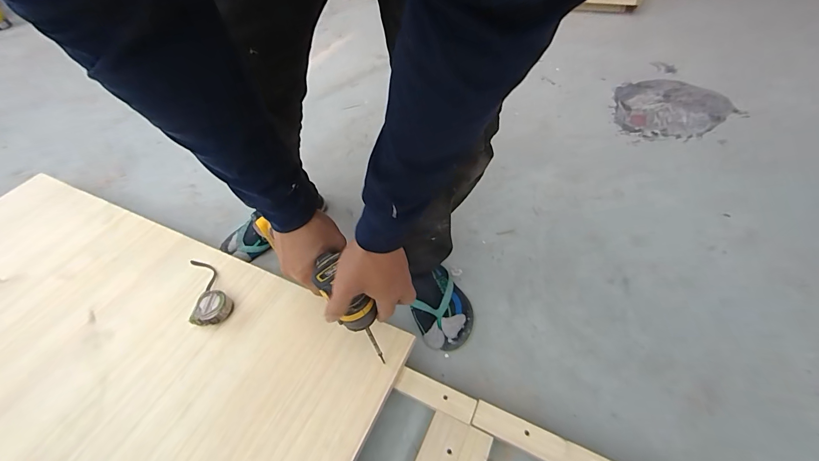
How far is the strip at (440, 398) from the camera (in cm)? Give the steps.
Edge pixels: (397, 378), (474, 414)
True size ≈ 13.6 cm
Apparent size = √((474 - 397)² + (414 - 378)²) = 85 px
Focal length ≈ 360 px
Depth = focal length · true size / apparent size = 360 · 13.6 / 85 = 57.6 cm
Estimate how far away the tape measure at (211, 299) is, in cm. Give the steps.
Edge pixels: (203, 262), (203, 326)
True size ≈ 12.6 cm
Apparent size = 326 - 262 = 64 px
Depth = focal length · true size / apparent size = 360 · 12.6 / 64 = 70.9 cm
